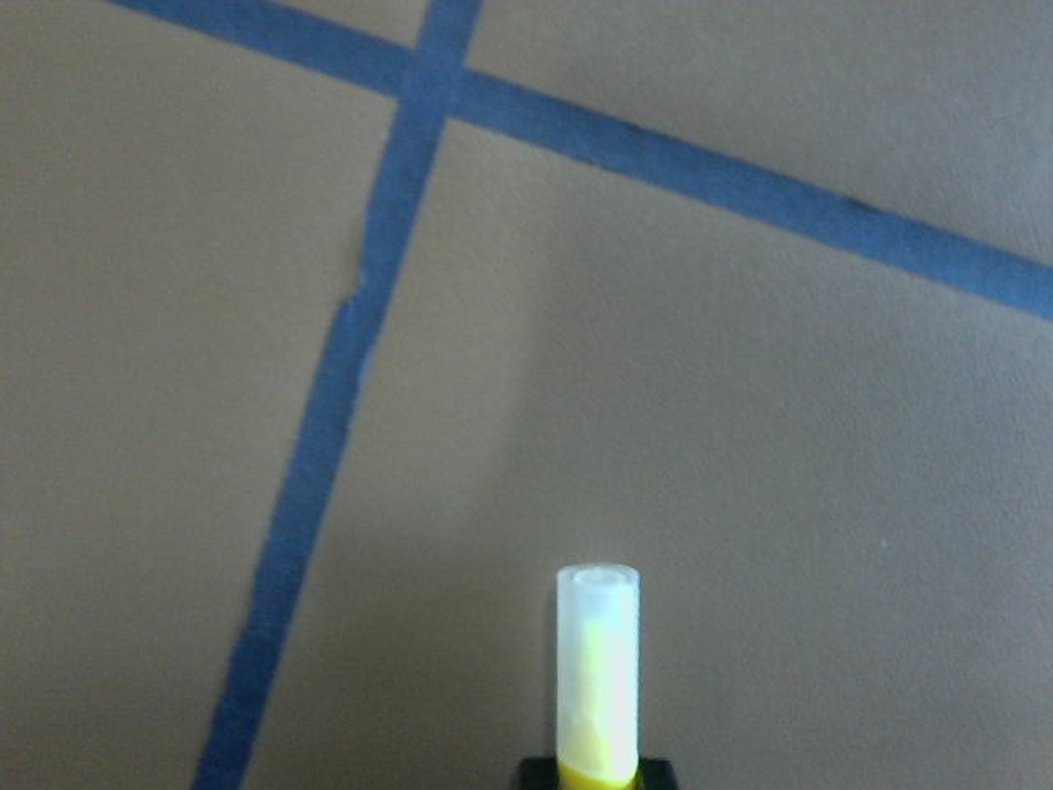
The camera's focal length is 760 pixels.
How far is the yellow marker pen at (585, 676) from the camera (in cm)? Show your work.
Physical size ≈ 1.5 cm
Edge pixels: (558, 676), (637, 677)
Size in the image = √((637 - 558)² + (677 - 676)²) = 79 px
Depth = focal length × physical size / size in the image = 760 × 1.5 / 79 = 14.4 cm
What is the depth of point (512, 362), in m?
0.156
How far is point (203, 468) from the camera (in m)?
0.156
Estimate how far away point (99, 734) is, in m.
0.158
